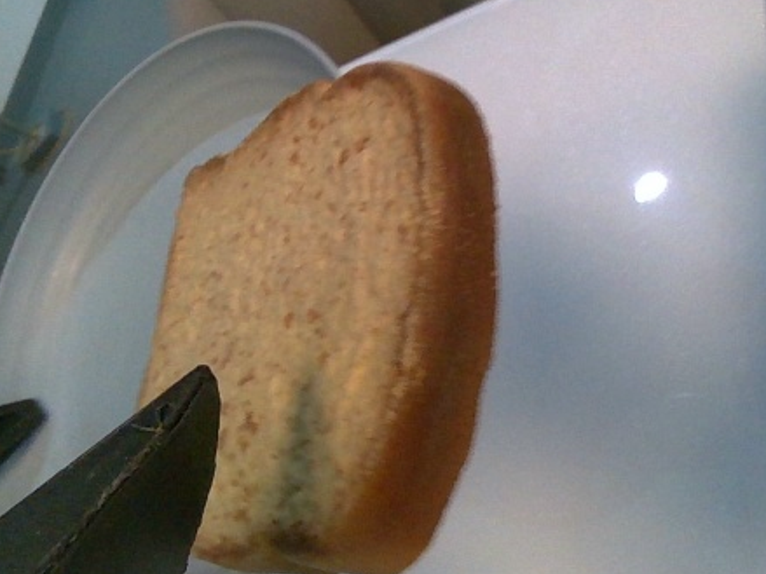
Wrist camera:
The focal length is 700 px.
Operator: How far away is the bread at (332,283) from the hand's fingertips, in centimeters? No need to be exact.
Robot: 5 cm
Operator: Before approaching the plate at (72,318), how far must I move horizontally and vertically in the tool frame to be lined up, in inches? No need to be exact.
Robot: 6 in left, 4 in down
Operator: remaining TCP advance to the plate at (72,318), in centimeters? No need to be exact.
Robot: 16 cm
